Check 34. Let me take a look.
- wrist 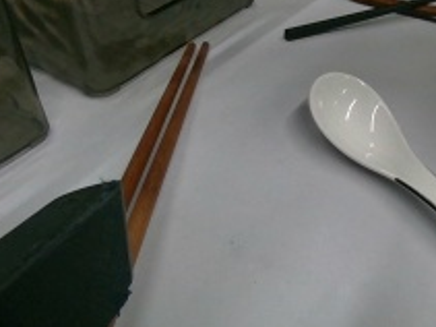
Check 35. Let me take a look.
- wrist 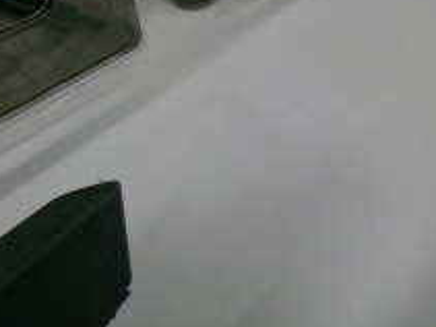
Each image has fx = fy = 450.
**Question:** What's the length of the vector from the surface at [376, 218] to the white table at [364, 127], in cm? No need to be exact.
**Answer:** 4 cm

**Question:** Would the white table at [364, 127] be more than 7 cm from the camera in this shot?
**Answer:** yes

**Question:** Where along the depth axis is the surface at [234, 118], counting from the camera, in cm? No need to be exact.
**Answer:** 18 cm

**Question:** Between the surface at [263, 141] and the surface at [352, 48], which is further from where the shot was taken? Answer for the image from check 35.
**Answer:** the surface at [352, 48]

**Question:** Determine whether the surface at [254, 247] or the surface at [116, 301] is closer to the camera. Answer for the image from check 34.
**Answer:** the surface at [116, 301]

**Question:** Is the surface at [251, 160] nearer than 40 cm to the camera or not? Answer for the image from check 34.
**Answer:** yes

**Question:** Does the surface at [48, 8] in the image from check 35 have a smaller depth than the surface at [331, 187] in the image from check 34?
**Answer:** yes

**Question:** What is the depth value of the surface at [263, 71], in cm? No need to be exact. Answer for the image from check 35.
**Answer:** 20 cm

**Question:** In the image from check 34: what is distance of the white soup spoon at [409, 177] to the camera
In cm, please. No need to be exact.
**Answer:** 19 cm

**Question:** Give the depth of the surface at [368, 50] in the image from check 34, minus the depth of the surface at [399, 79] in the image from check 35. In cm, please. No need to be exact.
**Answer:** 10 cm

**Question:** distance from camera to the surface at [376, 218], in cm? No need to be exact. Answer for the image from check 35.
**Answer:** 14 cm

